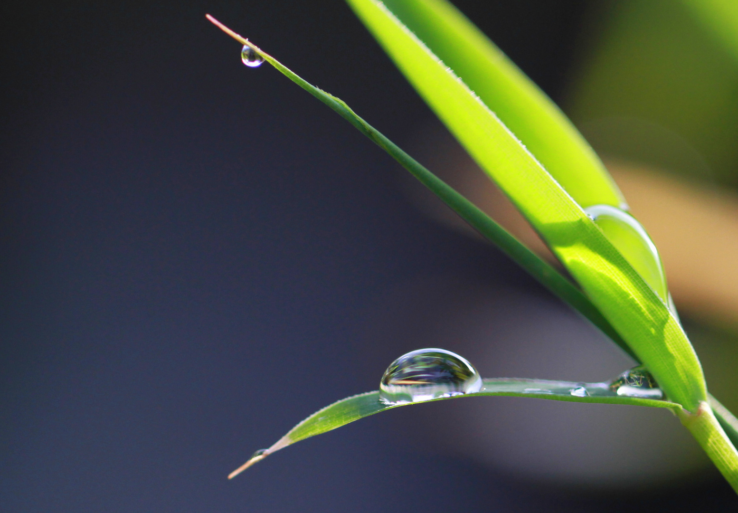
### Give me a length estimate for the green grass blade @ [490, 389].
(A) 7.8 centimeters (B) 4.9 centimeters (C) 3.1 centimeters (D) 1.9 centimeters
(D) 1.9 centimeters

